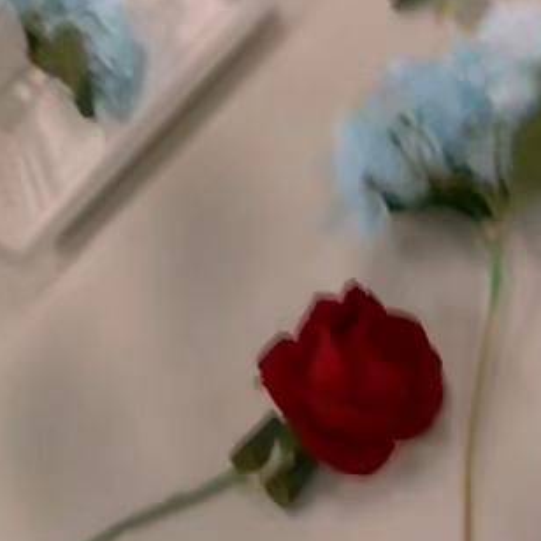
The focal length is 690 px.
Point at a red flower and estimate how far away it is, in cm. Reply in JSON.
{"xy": [350, 382], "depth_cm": 33.9}
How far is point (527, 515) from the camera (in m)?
0.321
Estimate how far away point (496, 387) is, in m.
0.353
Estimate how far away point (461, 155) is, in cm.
35.2
